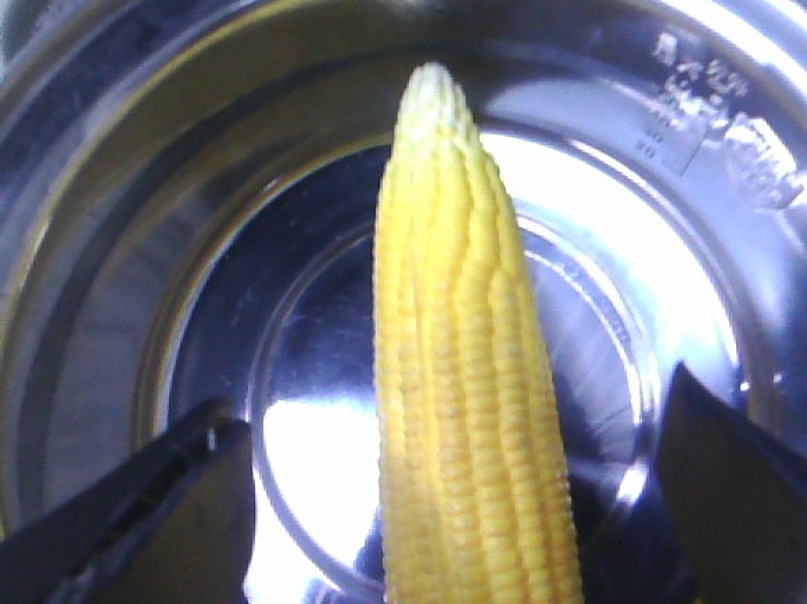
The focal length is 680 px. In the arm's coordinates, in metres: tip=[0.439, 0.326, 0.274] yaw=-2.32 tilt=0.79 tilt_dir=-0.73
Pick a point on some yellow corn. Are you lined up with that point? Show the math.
Yellow corn: at (476, 499)
Where the gripper would land if lowered straight down: (459, 467)
Offset right in the picture ≈ 0.003 m
Offset up in the picture ≈ -0.006 m
Picture right, in the arm's axes = (cos(yaw), sin(yaw)) = (cos(-2.32), sin(-2.32)) = (-0.681, -0.732)
Picture up, in the arm's axes = (-sin(yaw), cos(yaw)) = (0.732, -0.681)
Move = offset right × picture right + offset up × picture up = 0.003 × (-0.681, -0.732) + (-0.006) × (0.732, -0.681) = (-0.006, 0.002) m
Target = tip + move = (0.439, 0.326) + (-0.006, 0.002) = (0.433, 0.328) m
Distance to move = √((-0.006)² + 0.002²) = 0.006 m
Lined up (within 0.02 m)? 0.006 < 0.02, so yes
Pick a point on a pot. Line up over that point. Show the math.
Pot: at (680, 101)
Where the gripper would land if lowered straight down: (459, 467)
Offset right in the picture ≈ 0.063 m
Offset up in the picture ≈ 0.098 m
Picture right, in the arm's axes = (cos(yaw), sin(yaw)) = (cos(-2.32), sin(-2.32)) = (-0.681, -0.732)
Picture up, in the arm's axes = (-sin(yaw), cos(yaw)) = (0.732, -0.681)
Move = offset right × picture right + offset up × picture up = 0.063 × (-0.681, -0.732) + 0.098 × (0.732, -0.681) = (0.029, -0.113) m
Target = tip + move = (0.439, 0.326) + (0.029, -0.113) = (0.468, 0.213) m
Distance to move = √(0.029² + (-0.113)²) = 0.117 m
Lined up before moving (within 0.02 m)? 0.117 ≥ 0.02, so no
